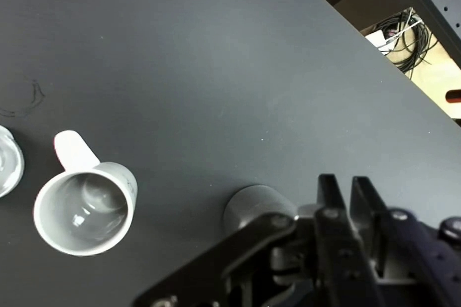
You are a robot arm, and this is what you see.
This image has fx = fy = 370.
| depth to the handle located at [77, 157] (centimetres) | 36.2 |
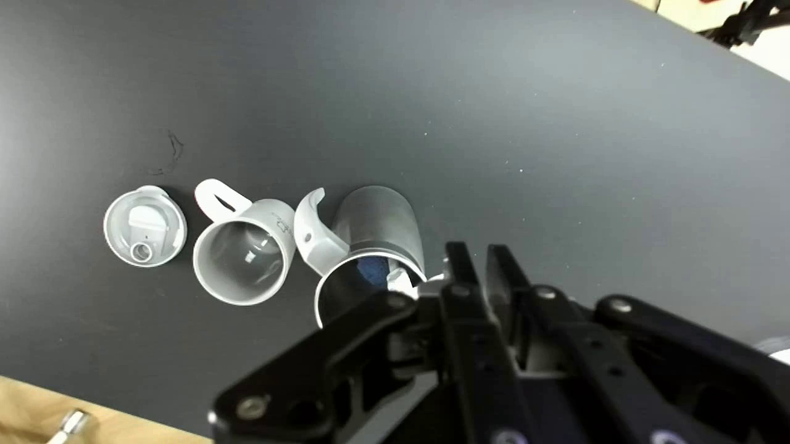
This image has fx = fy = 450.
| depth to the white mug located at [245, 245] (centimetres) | 51.4 |
